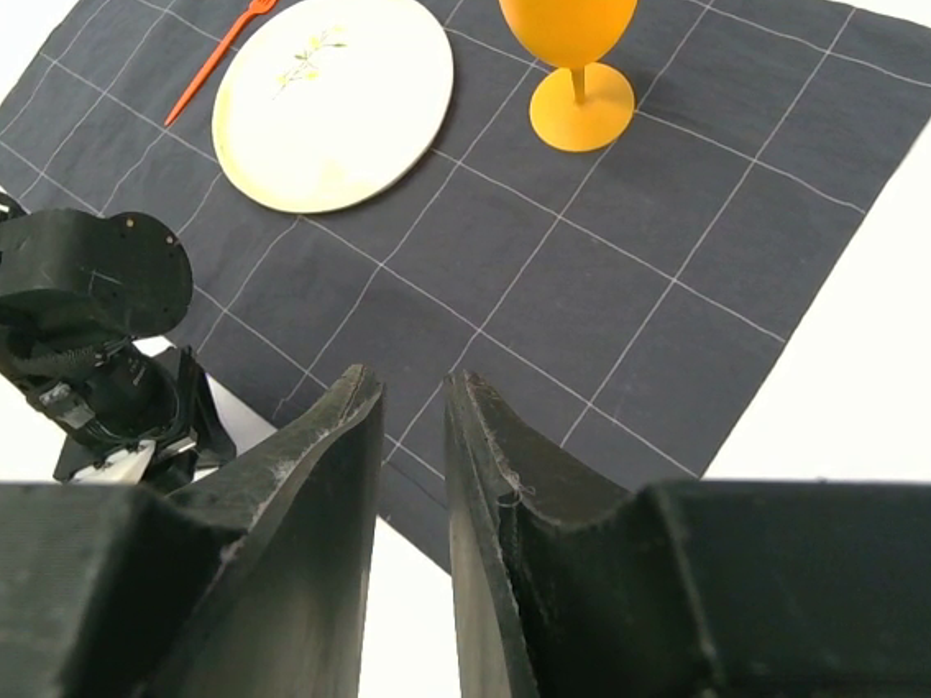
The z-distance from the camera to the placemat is 42.2 cm.
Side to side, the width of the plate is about 20.9 cm.
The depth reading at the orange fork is 58.7 cm.
